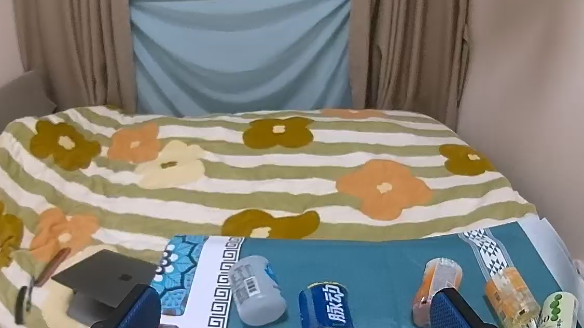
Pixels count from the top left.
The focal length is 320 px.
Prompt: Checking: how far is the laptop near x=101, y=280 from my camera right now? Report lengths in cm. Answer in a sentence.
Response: The laptop near x=101, y=280 appears at a camera distance of 57.4 cm.

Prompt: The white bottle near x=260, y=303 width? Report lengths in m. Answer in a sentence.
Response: The physical width of the white bottle near x=260, y=303 comes out to 0.055 m.

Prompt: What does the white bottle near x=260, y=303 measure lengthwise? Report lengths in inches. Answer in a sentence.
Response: The longest visible dimension of the white bottle near x=260, y=303 is 3.5 in.

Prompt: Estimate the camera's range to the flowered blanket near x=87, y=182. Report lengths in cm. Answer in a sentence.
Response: The distance from the camera to the flowered blanket near x=87, y=182 is 93.5 cm.

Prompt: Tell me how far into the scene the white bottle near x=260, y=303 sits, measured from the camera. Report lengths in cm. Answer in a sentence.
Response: The white bottle near x=260, y=303 lies at roughly 36.2 cm from the camera.

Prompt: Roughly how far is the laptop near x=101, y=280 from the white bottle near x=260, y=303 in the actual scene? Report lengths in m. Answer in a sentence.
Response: Taking depth into account, the laptop near x=101, y=280 and the white bottle near x=260, y=303 are 0.432 m apart.

